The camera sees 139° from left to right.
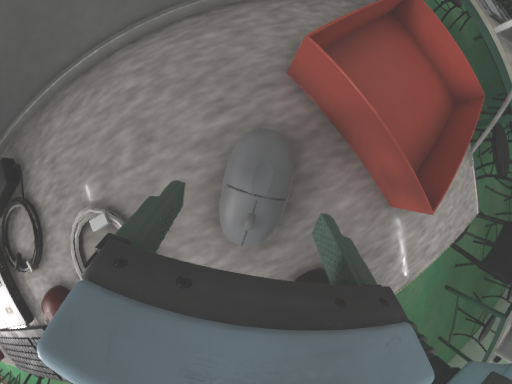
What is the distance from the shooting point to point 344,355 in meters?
0.040

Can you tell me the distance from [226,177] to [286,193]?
0.054 m

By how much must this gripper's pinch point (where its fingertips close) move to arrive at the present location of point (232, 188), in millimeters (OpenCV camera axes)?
(-17, -16, 21)

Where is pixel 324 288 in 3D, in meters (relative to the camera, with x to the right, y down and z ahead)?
(0.024, 0.033, 0.065)

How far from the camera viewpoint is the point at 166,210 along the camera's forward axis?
4.26 inches

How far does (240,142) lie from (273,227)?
0.268 feet

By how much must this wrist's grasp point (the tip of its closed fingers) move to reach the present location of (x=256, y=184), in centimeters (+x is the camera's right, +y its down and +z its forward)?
(0.3, -1.9, 1.6)

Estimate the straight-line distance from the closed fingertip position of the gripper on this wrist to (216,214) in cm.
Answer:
6.2

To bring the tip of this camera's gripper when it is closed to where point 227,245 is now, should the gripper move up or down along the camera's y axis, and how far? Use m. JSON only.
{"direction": "down", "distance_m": 0.041}

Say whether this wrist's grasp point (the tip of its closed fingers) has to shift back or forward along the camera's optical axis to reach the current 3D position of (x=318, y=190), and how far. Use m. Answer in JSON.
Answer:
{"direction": "forward", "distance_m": 0.059}

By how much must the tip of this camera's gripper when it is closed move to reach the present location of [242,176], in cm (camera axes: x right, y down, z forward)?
(-0.8, -2.6, 1.7)

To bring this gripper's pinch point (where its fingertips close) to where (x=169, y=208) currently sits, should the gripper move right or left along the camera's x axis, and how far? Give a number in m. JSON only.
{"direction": "left", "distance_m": 0.047}

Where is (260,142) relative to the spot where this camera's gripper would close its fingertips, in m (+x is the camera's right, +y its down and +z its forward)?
(0.006, -0.053, 0.014)

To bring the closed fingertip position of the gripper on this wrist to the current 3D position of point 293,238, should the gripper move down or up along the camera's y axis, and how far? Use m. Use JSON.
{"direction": "down", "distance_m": 0.035}

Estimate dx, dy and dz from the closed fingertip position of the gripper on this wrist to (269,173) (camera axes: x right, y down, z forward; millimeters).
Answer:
(14, -28, 15)

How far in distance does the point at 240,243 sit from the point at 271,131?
0.105 m

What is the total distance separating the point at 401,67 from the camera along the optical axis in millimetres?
212

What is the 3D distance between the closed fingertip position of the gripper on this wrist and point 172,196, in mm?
58

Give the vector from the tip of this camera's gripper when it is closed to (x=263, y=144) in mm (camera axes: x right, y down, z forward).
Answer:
(9, -51, 14)

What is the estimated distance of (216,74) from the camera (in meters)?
0.193
